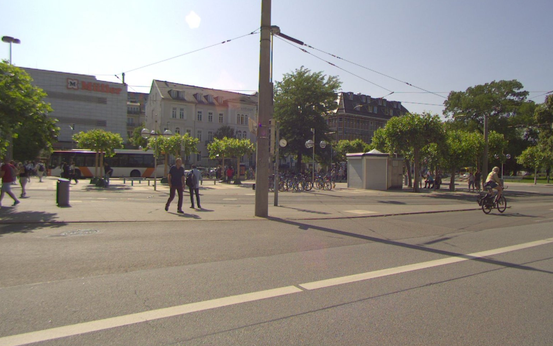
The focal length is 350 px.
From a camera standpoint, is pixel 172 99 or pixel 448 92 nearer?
pixel 172 99

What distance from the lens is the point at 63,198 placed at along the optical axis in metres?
14.0

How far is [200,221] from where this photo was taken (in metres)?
10.2

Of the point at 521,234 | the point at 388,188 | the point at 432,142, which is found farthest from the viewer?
the point at 432,142

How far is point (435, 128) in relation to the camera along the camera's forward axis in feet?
81.2

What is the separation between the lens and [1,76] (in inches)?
469

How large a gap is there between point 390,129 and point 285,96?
28.5 meters

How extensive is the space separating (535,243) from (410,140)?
17330 mm

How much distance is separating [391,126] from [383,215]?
14437 mm

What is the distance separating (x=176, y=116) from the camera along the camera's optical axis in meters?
68.9

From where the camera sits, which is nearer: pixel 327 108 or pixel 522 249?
pixel 522 249

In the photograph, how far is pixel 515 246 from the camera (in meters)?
7.49

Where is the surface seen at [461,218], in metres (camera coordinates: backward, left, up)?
(-12.06, -6.31, -1.48)

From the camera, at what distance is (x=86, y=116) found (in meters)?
59.0

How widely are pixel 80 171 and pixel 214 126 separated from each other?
3826cm

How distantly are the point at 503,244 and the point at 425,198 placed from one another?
12921mm

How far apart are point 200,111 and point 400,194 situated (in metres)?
56.7

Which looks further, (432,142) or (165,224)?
(432,142)

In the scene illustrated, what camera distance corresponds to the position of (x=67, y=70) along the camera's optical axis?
6490 centimetres

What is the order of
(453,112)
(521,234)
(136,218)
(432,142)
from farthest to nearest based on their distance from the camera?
(453,112) > (432,142) > (136,218) > (521,234)

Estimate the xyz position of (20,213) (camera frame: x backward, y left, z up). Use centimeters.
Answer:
(-1099, 784, -119)

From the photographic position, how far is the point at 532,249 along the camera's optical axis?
716 cm

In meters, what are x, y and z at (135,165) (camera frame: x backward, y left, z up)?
(-38.77, 15.34, 0.80)
